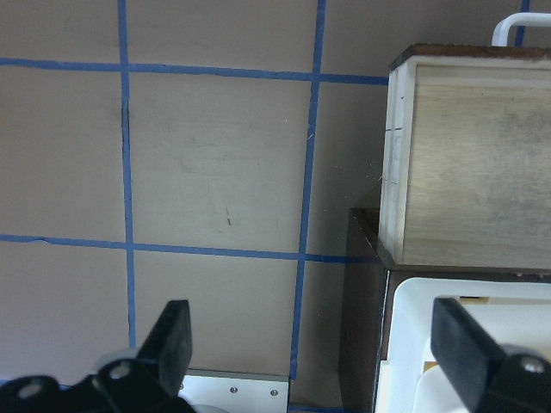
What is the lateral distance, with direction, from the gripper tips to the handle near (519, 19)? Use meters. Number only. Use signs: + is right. 0.184
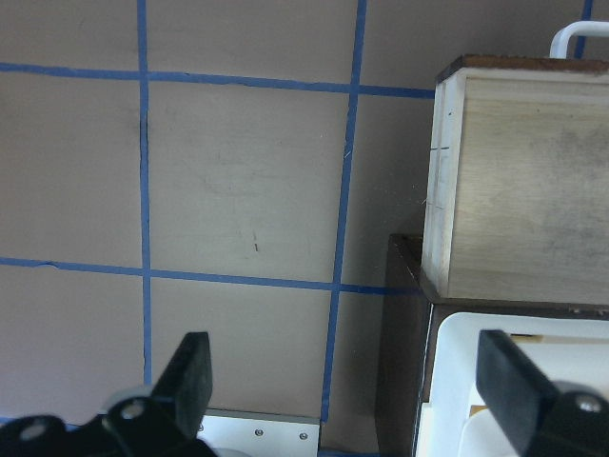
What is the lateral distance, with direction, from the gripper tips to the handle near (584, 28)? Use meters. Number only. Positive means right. 0.193
